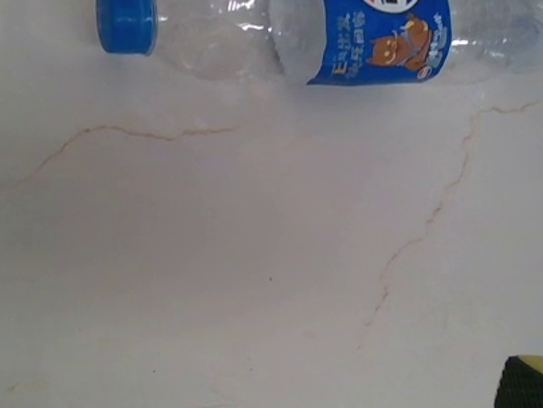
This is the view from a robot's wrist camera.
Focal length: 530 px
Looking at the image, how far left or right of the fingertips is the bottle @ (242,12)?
right by 4 mm

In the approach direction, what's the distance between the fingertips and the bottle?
approx. 169 mm

